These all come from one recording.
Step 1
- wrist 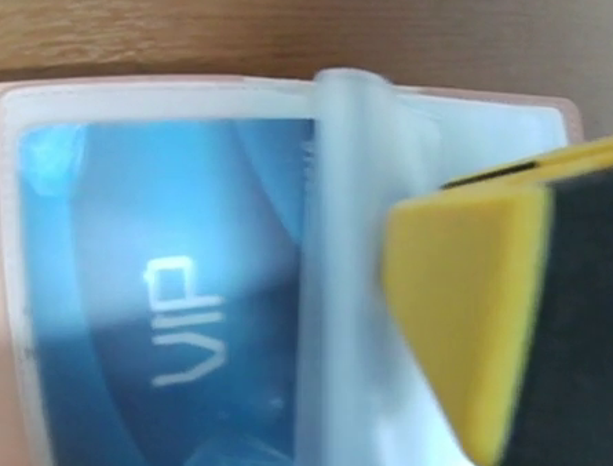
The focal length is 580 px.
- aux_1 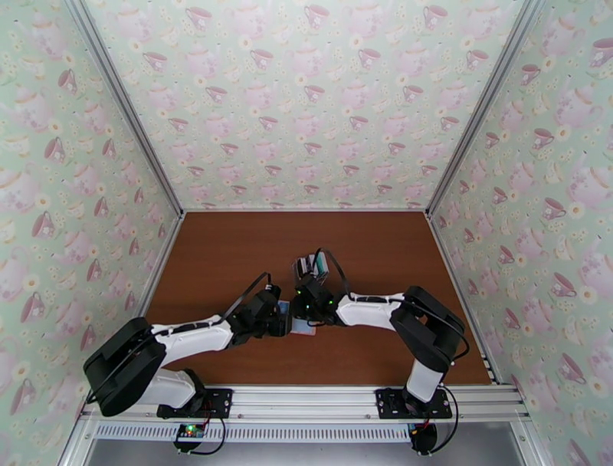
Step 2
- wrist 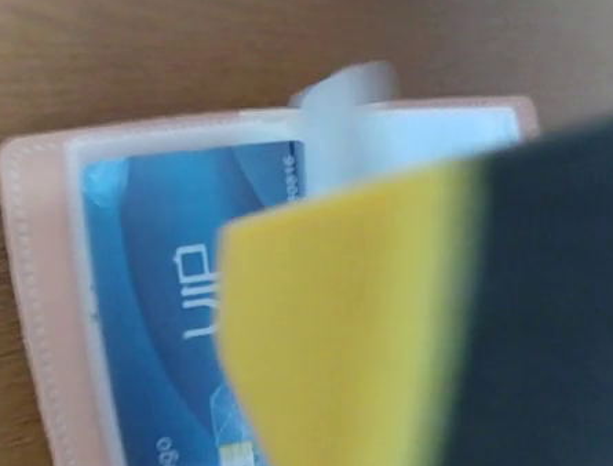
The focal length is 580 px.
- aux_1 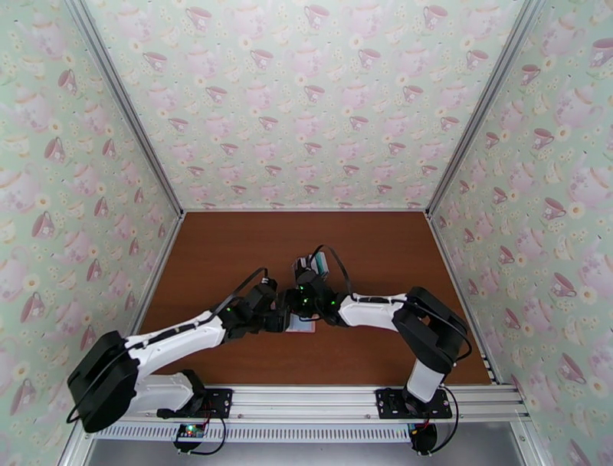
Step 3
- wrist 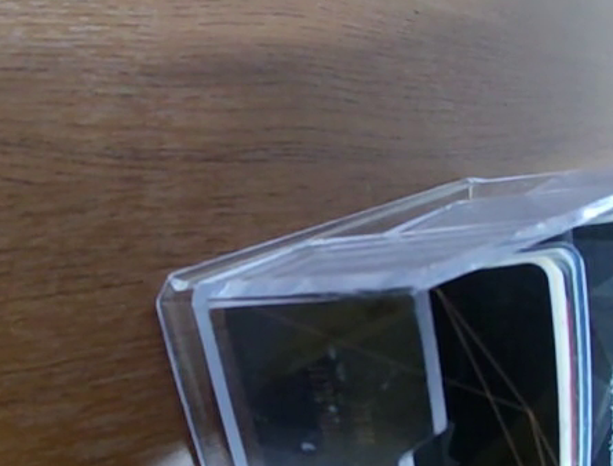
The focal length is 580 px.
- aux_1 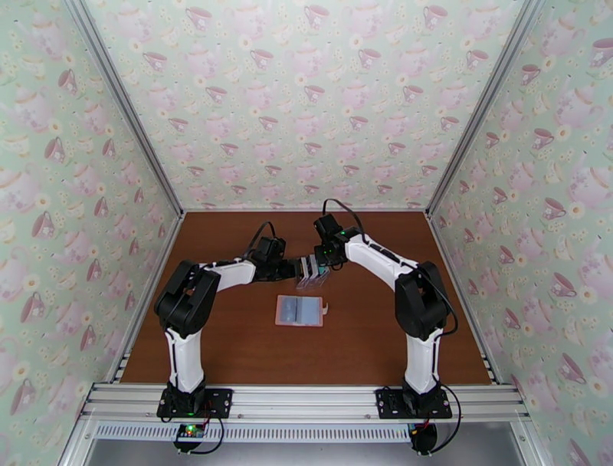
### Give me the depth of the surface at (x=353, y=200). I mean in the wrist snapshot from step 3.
approx. 5.0 inches

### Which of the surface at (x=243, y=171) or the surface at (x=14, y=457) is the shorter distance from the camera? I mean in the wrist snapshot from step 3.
the surface at (x=14, y=457)

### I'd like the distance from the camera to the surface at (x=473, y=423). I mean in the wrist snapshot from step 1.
approx. 2.6 inches

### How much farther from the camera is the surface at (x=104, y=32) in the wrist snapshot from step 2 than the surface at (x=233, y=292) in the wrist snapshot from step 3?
1.5 inches

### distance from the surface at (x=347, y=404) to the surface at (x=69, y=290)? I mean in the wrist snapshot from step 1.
approx. 2.0 inches

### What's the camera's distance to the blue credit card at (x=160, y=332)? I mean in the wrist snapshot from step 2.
approx. 5.2 inches

